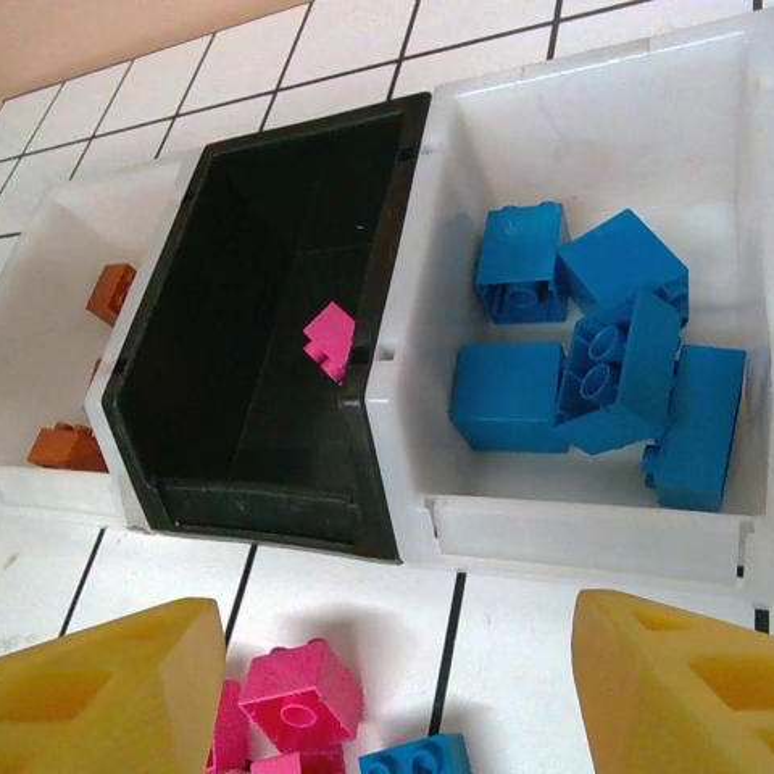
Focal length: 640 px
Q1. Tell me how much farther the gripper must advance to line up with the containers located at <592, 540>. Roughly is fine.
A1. 8 centimetres forward.

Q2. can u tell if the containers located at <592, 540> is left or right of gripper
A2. My answer: right.

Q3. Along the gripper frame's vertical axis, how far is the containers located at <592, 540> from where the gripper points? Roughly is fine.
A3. Go 5 centimetres down.

